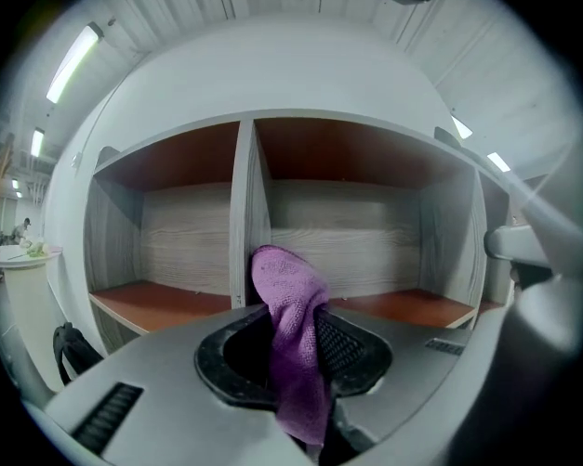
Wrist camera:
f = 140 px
What's the camera depth reading for pixel (x=199, y=218), in cm? Roughly is fine. Format: JSON -> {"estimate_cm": 23}
At which pixel can you see a white divider, and how far away, in cm? Format: JSON -> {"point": [242, 210], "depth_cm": 10}
